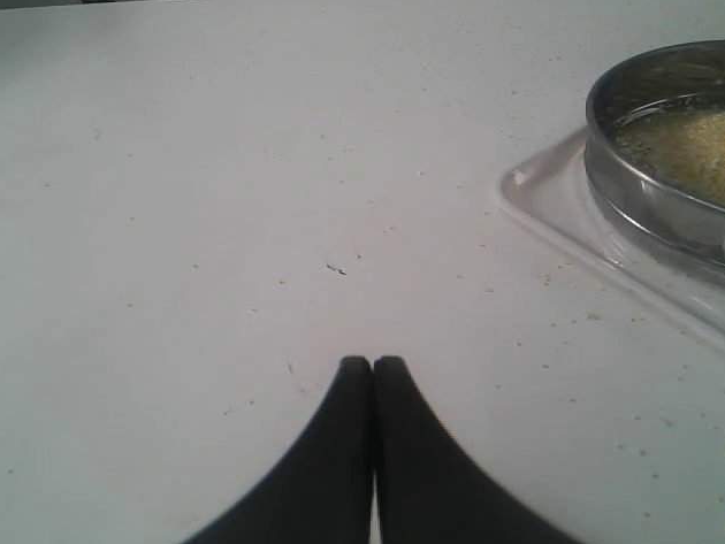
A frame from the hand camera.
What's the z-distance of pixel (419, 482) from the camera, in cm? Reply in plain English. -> From the viewpoint of this photo, pixel (419, 482) is 7.3 centimetres away.
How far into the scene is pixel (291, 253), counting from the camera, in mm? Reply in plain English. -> In this image, the depth of pixel (291, 253) is roughly 340 millimetres.
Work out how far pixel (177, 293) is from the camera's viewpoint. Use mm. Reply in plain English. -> The camera sees pixel (177, 293) at a depth of 324 millimetres.
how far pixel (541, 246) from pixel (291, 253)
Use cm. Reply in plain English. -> The segment joining pixel (541, 246) and pixel (291, 253) has a length of 14.7 centimetres.
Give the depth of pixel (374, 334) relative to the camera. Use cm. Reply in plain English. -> Along the camera's viewing axis, pixel (374, 334) is 29.4 centimetres out.
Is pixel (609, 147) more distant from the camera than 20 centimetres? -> Yes.
